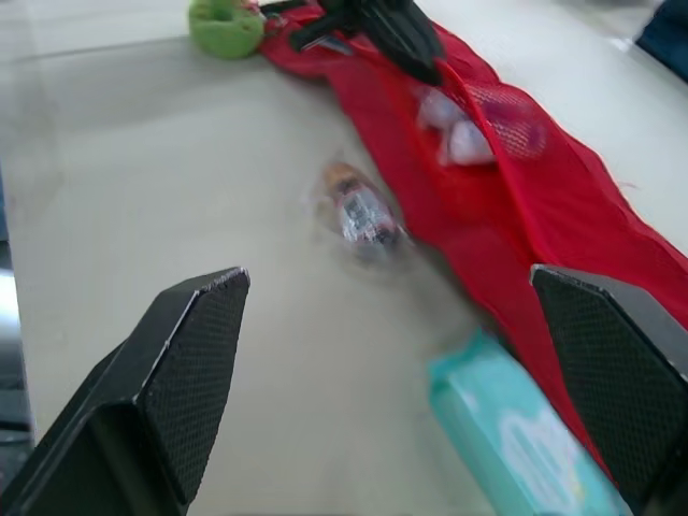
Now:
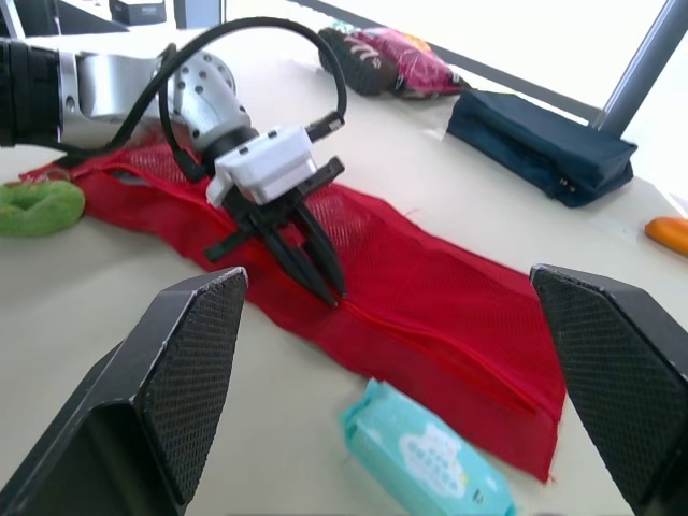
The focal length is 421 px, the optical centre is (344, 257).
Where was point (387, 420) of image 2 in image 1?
[491, 390]
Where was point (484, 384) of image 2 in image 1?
hidden
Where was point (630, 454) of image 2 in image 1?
on the gripper
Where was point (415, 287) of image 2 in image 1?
[558, 230]
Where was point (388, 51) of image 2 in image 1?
out of view
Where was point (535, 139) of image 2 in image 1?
out of view
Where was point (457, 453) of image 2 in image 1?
[577, 459]
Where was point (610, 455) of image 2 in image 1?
on the gripper
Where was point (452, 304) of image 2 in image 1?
[602, 263]
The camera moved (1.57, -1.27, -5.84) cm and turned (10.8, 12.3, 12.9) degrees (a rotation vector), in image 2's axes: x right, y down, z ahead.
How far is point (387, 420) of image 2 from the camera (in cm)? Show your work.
Same point in image 1: (491, 390)
Lens distortion: small
Without the rotation = (491, 390) rotated by (-10.8, -12.3, -12.9) degrees = (437, 445)
Disparity in x = 437 − 387 = 50 px
Pixels from centre = 437 − 344 = 93 px
Depth = (focal length × move right − pixels from centre × move ahead) / disparity = (421 × 1.57 − 93 × (-5.84)) / 50 = (660.97 − (-543.12)) / 50 = 1204.09 / 50 = 24.1 cm
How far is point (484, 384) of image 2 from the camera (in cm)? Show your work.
Same point in image 1: hidden, so can't triangulate
Estimated depth ≈ 27.9 cm
